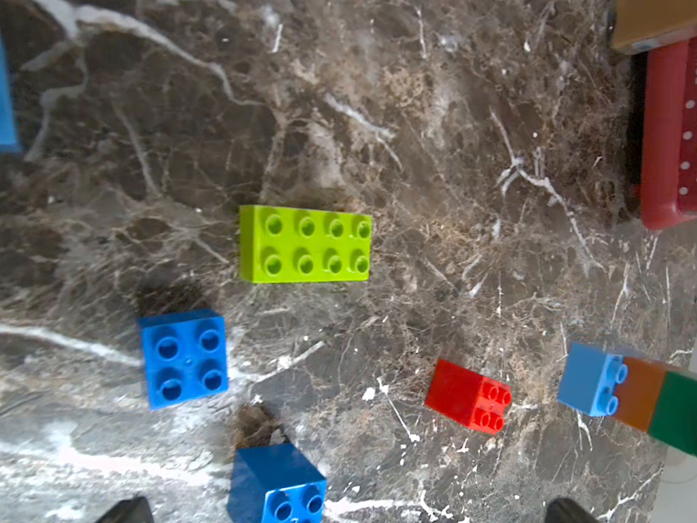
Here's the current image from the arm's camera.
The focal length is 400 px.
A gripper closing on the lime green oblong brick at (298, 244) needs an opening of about 0.032 meters.
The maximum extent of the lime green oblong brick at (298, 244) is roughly 0.066 meters.
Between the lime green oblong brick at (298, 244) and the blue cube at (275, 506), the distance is 0.107 meters.
